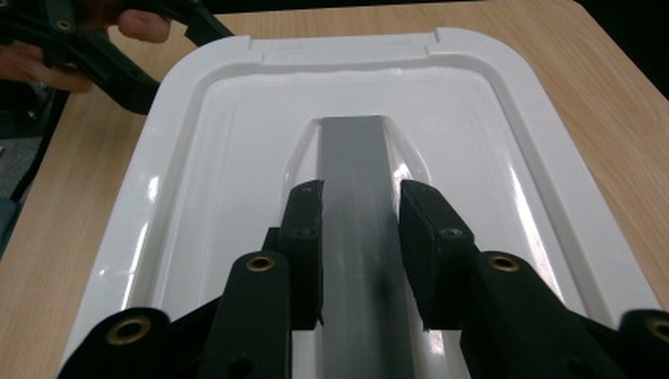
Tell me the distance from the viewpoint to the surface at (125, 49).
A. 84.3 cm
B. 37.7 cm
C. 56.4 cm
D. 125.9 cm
B
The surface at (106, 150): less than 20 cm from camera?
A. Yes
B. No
B
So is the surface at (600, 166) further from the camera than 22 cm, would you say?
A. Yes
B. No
A
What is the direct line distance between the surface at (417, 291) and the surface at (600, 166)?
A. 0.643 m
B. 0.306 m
B
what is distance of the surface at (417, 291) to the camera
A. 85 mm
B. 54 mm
A
